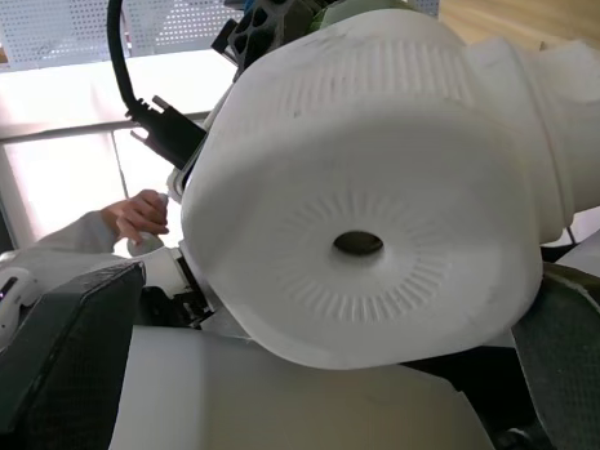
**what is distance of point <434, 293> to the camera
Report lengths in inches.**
3.4 inches

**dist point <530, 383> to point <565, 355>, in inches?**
0.6 inches

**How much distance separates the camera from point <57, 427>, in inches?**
2.5 inches

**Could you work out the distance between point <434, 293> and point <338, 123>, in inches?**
1.4 inches

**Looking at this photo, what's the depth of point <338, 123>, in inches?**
2.8 inches

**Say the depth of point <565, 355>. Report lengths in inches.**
3.1 inches

